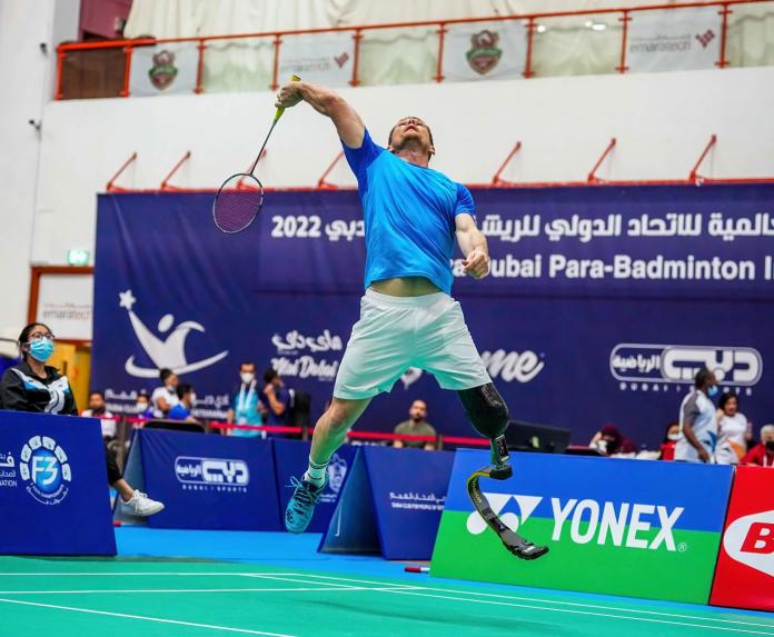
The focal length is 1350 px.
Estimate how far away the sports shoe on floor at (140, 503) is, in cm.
1039.8
